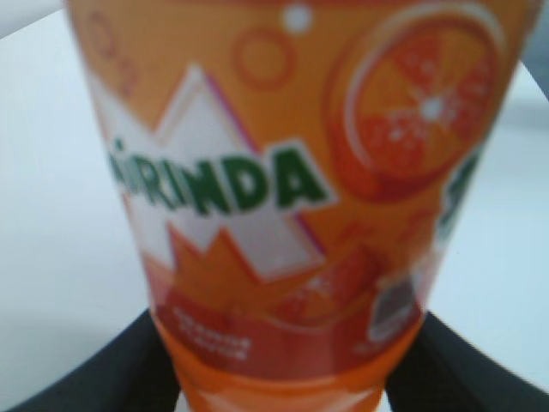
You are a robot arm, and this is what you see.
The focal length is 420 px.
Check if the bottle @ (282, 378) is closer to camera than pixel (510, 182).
Yes.
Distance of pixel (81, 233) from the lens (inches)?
8.9 in.
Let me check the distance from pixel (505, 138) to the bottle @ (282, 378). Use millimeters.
298 mm.
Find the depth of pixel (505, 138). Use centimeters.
31.1 cm.
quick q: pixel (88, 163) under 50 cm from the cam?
Yes.
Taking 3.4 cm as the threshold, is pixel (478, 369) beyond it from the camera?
Yes.
